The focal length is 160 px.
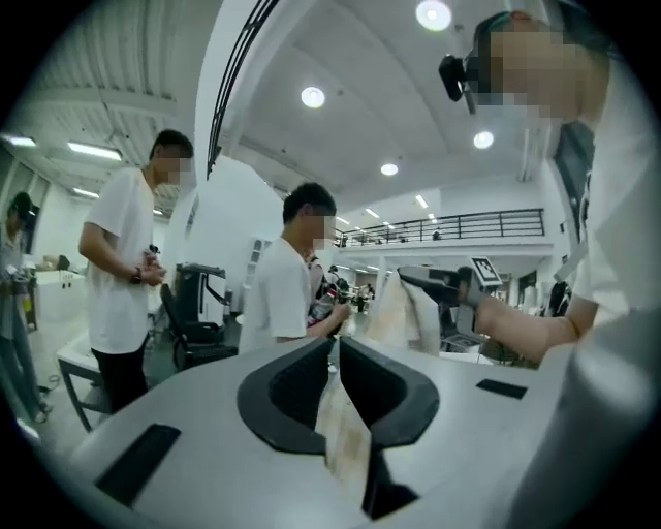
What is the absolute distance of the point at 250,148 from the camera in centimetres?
479.9

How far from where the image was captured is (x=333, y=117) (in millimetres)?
3703

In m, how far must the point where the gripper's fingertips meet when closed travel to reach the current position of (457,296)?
0.210

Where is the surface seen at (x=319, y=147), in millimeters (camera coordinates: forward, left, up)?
(4984, 549, 4253)

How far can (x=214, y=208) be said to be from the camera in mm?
2795

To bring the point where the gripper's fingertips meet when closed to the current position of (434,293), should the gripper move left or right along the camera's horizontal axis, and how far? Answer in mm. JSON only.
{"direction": "right", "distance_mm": 155}

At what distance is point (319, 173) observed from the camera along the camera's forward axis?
255.72 inches

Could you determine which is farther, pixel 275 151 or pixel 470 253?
pixel 275 151

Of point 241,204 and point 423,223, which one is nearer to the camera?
point 241,204

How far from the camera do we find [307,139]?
15.317 ft

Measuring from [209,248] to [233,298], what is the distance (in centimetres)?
117.8

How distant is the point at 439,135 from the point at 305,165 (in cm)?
523.1

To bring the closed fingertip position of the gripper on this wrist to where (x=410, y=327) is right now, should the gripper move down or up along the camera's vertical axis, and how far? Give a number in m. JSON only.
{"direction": "down", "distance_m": 0.046}

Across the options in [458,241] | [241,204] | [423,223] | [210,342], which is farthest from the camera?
[423,223]

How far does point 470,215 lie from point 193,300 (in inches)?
266.07

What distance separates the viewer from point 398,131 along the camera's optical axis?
386.5 centimetres

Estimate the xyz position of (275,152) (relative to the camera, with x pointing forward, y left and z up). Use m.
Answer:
(5.253, 2.363, 4.392)

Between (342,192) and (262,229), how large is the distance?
5.717m

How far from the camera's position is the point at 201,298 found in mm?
1726

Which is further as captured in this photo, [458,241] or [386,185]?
[386,185]

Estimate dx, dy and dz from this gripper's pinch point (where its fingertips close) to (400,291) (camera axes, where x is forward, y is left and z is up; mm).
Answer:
(134, -101, 4)

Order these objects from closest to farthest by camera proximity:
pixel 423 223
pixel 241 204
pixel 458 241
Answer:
pixel 241 204 → pixel 458 241 → pixel 423 223

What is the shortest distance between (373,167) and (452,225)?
3809 millimetres

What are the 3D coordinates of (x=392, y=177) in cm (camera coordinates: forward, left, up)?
(580.9, -243.0, 354.8)

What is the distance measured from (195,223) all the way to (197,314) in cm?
203.3

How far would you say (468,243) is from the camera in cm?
366.5

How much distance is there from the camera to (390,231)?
6052 millimetres
